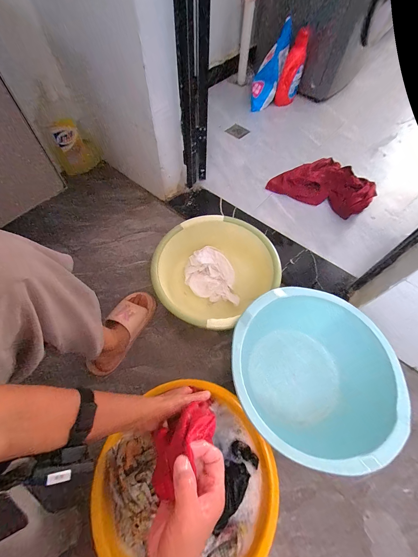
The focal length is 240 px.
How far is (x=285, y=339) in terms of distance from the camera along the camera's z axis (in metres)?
0.746

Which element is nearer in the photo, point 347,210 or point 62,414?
point 62,414

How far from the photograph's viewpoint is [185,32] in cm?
60.9

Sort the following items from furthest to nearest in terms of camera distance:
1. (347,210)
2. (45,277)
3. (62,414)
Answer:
(347,210), (45,277), (62,414)

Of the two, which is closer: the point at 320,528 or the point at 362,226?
the point at 320,528

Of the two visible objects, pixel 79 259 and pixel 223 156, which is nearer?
pixel 79 259

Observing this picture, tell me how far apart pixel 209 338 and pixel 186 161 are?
0.668 meters

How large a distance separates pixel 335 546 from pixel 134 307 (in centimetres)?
73.9

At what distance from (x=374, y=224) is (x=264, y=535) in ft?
3.497

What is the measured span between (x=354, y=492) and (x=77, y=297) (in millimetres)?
784

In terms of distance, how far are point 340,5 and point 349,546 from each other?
6.672 ft

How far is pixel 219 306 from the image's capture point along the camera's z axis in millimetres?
783

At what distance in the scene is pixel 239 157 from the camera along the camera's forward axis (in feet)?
4.093

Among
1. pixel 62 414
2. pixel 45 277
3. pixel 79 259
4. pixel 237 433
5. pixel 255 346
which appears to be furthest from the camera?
pixel 79 259

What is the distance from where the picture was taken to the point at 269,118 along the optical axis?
131.0 cm

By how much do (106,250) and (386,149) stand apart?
1.479 meters

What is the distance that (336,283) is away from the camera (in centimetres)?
81.7

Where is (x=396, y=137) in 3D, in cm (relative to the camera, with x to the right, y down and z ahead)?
(103.5, -77.6, 131.3)

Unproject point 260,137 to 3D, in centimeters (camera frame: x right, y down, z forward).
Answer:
(27.4, -75.3, 127.1)

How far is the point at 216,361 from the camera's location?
2.356 ft

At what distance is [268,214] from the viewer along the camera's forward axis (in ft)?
3.205

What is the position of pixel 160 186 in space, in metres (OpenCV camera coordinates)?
(-0.198, -0.379, 0.974)

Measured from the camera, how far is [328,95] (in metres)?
1.427
